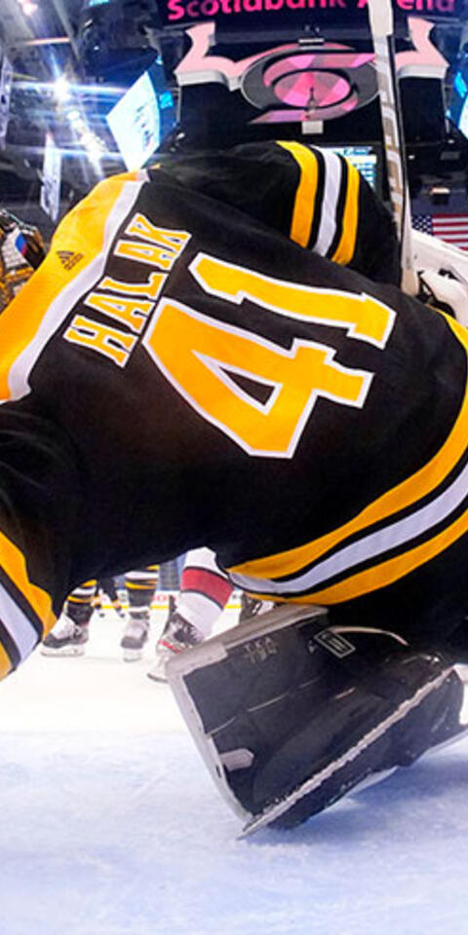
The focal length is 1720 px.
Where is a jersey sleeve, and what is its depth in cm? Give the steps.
Position in the image: (300, 200)
Endpoints: (162, 157), (396, 244)
Apparent span = √((396 - 162)² + (244 - 157)²) = 250 px
Physical span ≈ 43.4 cm
Distance from the camera = focal length × physical span / apparent span = 1720 × 43.4 / 250 = 298.6 cm
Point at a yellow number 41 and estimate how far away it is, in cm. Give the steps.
Position in the image: (260, 360)
Endpoints: (147, 351), (381, 347)
Apparent span = √((381 - 147)² + (351 - 347)²) = 234 px
Physical span ≈ 36.9 cm
Distance from the camera = focal length × physical span / apparent span = 1720 × 36.9 / 234 = 271.2 cm
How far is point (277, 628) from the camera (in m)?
2.937
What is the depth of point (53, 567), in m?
2.506
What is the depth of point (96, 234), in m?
2.812
